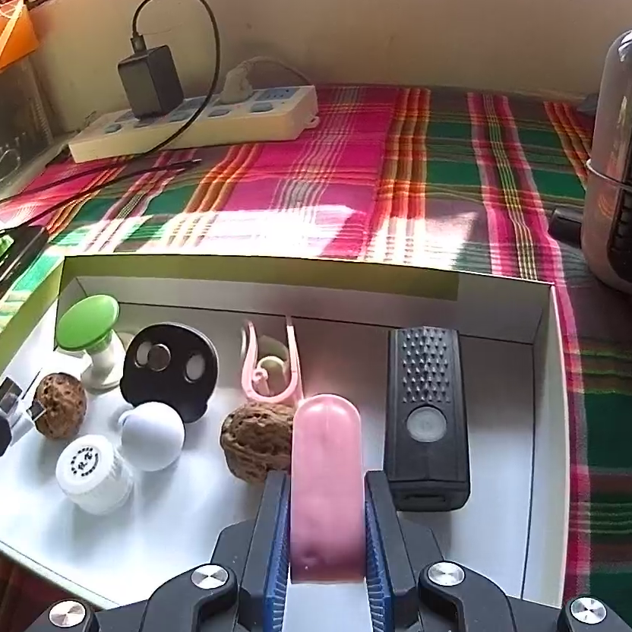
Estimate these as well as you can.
### In top-left-origin pixel coordinates, is the y of the white ball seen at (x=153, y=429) minus the y of the power strip positive or negative?
positive

### Sorting by position in the frame with the lowest in the image listed first, which of the walnut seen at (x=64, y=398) or the power strip comes first?
the walnut

### In the camera view, does sliding the white ball away from the power strip mean moving it left or right?
left

### If this photo were cut into a left photo and a right photo, which one, left or right, would the black remote mostly fit into?
right

### Which side of the frame, right or left, would you cut away to lose the pink clip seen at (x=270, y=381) while keeping the white ball?
right

### Which half of the picture (left or right) would you mask so that the walnut disappears?
left

